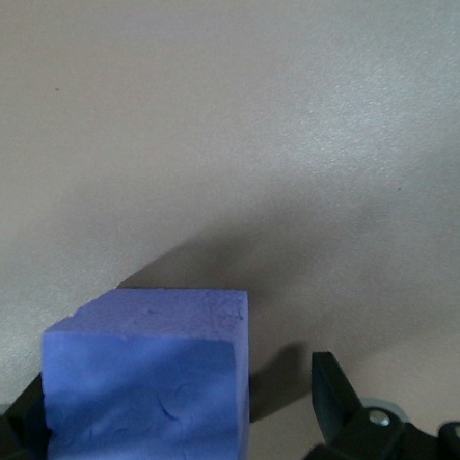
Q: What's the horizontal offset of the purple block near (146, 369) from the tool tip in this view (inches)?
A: That's 0.4 inches to the left.
